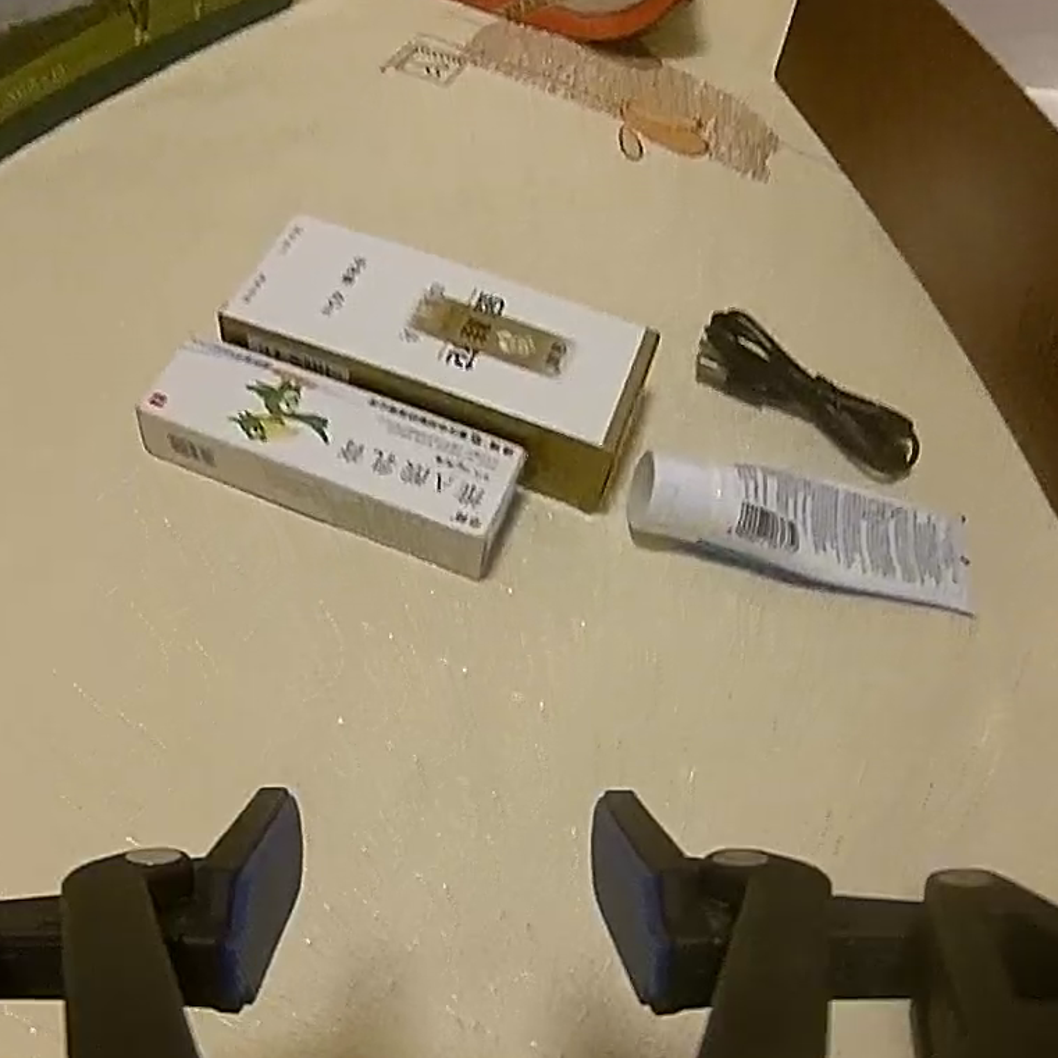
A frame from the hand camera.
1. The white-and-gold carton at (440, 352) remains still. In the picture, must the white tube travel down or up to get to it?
up
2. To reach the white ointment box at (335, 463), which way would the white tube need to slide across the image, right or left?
left
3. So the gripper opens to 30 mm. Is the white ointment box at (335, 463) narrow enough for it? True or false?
false
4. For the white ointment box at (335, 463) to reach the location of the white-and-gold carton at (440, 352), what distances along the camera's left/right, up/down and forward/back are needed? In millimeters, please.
33 mm to the right / 39 mm up / 12 mm forward
